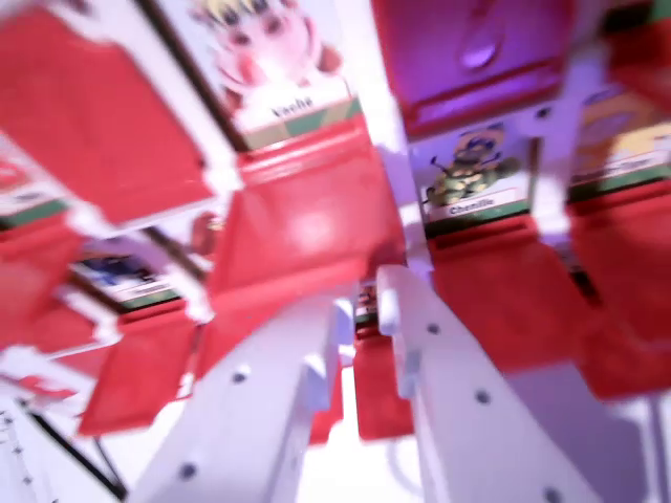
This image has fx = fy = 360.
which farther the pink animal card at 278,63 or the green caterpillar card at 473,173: The green caterpillar card.
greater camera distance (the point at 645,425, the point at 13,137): The point at 645,425.
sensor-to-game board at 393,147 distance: 0.065 m.
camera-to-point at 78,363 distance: 0.122 m.
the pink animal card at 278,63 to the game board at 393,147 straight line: 0.024 m.
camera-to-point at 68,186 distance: 0.068 m.
